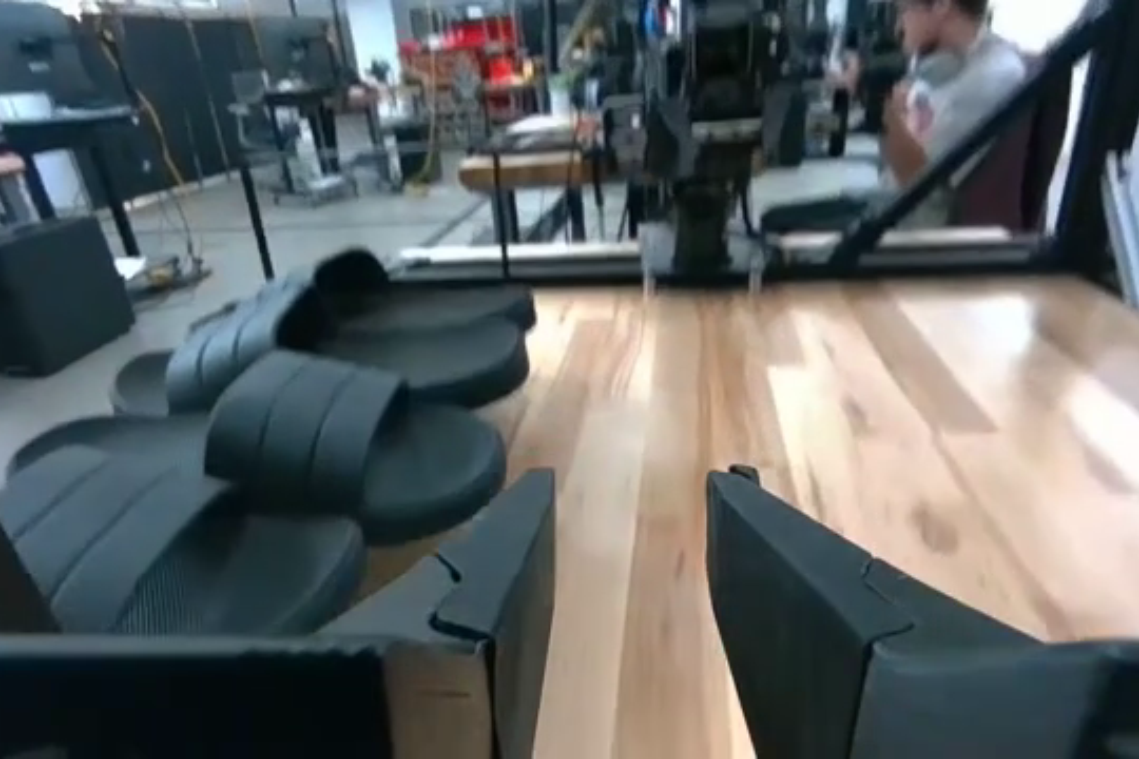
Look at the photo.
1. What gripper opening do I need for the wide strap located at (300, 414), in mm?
68
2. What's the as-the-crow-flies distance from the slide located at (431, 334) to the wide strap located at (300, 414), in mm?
158
